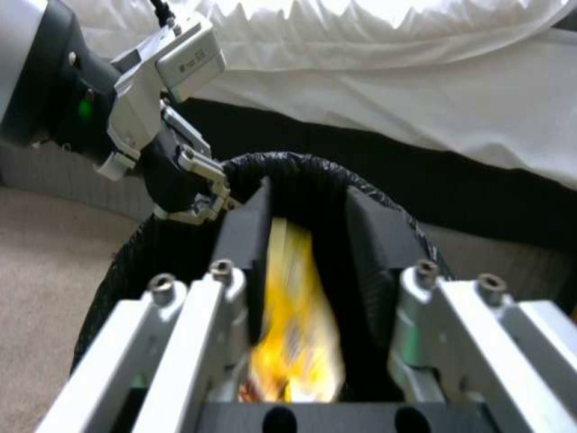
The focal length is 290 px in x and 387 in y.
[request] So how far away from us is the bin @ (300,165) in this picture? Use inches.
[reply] approx. 7.9 in
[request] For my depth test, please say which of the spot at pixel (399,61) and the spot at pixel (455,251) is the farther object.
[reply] the spot at pixel (455,251)
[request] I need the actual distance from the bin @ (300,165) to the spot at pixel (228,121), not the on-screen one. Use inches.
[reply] approx. 16.7 in
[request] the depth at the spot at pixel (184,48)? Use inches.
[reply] approx. 7.6 in
